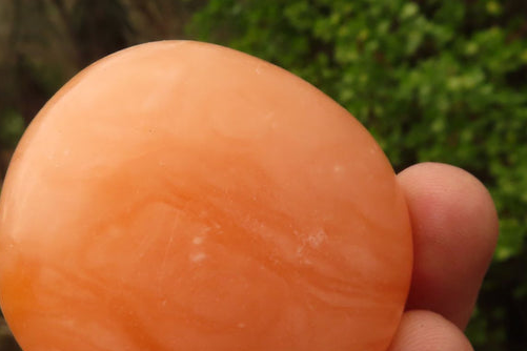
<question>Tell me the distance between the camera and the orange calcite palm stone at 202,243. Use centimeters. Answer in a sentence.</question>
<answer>The estimated depth of the orange calcite palm stone at 202,243 from the camera is 12.4 centimetres.</answer>
